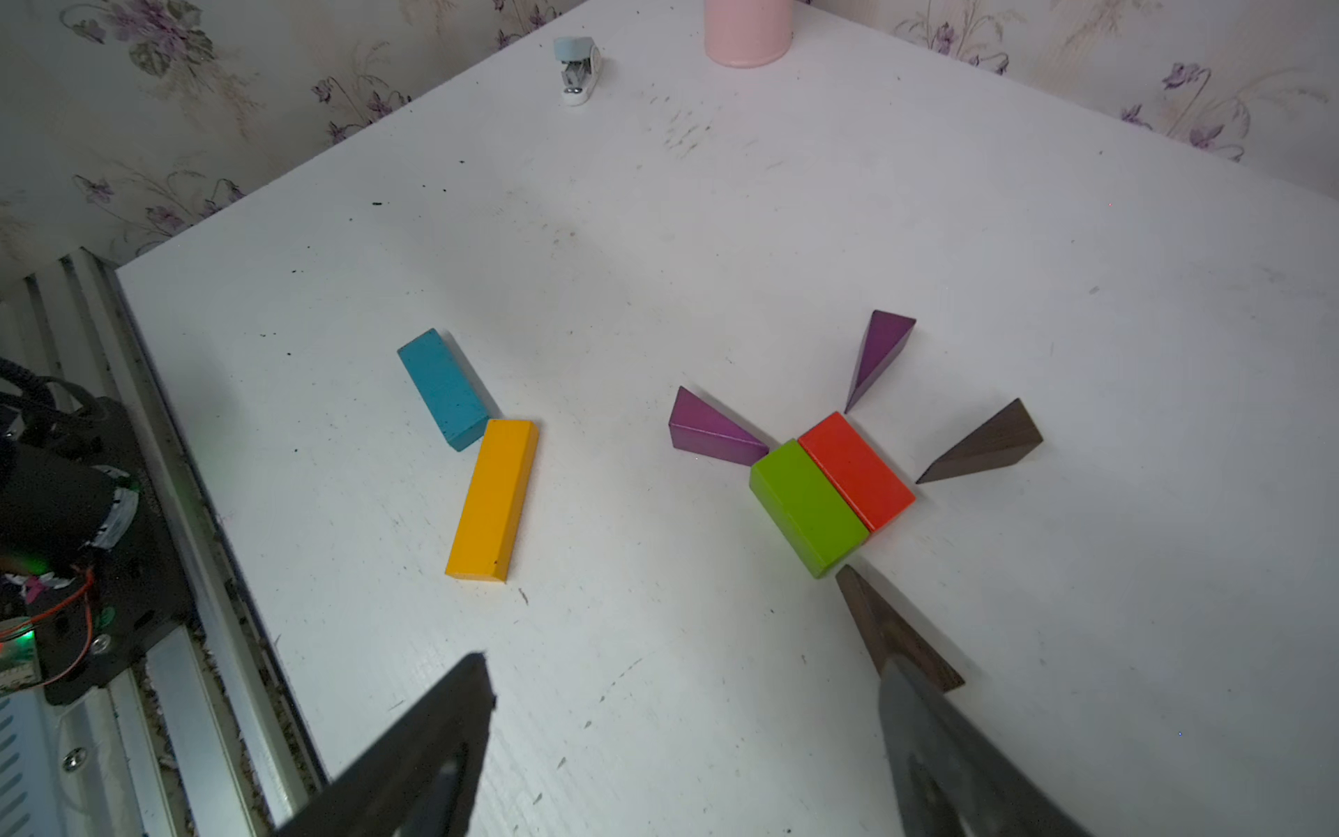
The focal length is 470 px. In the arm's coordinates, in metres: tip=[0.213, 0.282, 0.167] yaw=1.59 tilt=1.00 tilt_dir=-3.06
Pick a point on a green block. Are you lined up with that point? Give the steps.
Green block: pixel (802, 501)
Going straight down, the gripper lands at: (706, 701)
Error right in the image ≈ 0.054 m
Error up in the image ≈ 0.085 m
Image right, in the arm's axes = (cos(yaw), sin(yaw)) = (cos(1.59), sin(1.59)) = (-0.019, 1.000)
Image up, in the arm's axes = (-sin(yaw), cos(yaw)) = (-1.000, -0.019)
Move = error right × image right + error up × image up = 0.054 × (-0.019, 1.000) + 0.085 × (-1.000, -0.019) = (-0.086, 0.052) m
New position = tip + move = (0.213, 0.282) + (-0.086, 0.052) = (0.127, 0.334) m
Distance to move = √((-0.086)² + 0.052²) = 0.100 m
Lined up (within 0.02 m)? 0.100 ≥ 0.02, so no
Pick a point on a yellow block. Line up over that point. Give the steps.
Yellow block: pixel (490, 518)
Going straight down, the gripper lands at: (706, 701)
Error right in the image ≈ -0.120 m
Error up in the image ≈ 0.084 m
Image right, in the arm's axes = (cos(yaw), sin(yaw)) = (cos(1.59), sin(1.59)) = (-0.019, 1.000)
Image up, in the arm's axes = (-sin(yaw), cos(yaw)) = (-1.000, -0.019)
Move = error right × image right + error up × image up = -0.120 × (-0.019, 1.000) + 0.084 × (-1.000, -0.019) = (-0.082, -0.122) m
New position = tip + move = (0.213, 0.282) + (-0.082, -0.122) = (0.131, 0.160) m
Distance to move = √((-0.082)² + (-0.122)²) = 0.147 m
Already lined up (within 0.02 m)? 0.147 ≥ 0.02, so no
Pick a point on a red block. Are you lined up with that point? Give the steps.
Red block: pixel (867, 483)
Going straight down, the gripper lands at: (706, 701)
Error right in the image ≈ 0.088 m
Error up in the image ≈ 0.093 m
Image right, in the arm's axes = (cos(yaw), sin(yaw)) = (cos(1.59), sin(1.59)) = (-0.019, 1.000)
Image up, in the arm's axes = (-sin(yaw), cos(yaw)) = (-1.000, -0.019)
Move = error right × image right + error up × image up = 0.088 × (-0.019, 1.000) + 0.093 × (-1.000, -0.019) = (-0.095, 0.086) m
New position = tip + move = (0.213, 0.282) + (-0.095, 0.086) = (0.118, 0.368) m
Distance to move = √((-0.095)² + 0.086²) = 0.128 m
Lined up (within 0.02 m)? 0.128 ≥ 0.02, so no
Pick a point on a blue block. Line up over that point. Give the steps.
Blue block: pixel (457, 411)
Going straight down, the gripper lands at: (706, 701)
Error right in the image ≈ -0.156 m
Error up in the image ≈ 0.152 m
Image right, in the arm's axes = (cos(yaw), sin(yaw)) = (cos(1.59), sin(1.59)) = (-0.019, 1.000)
Image up, in the arm's axes = (-sin(yaw), cos(yaw)) = (-1.000, -0.019)
Move = error right × image right + error up × image up = -0.156 × (-0.019, 1.000) + 0.152 × (-1.000, -0.019) = (-0.149, -0.159) m
New position = tip + move = (0.213, 0.282) + (-0.149, -0.159) = (0.064, 0.123) m
Distance to move = √((-0.149)² + (-0.159)²) = 0.218 m
Already lined up (within 0.02 m)? 0.218 ≥ 0.02, so no
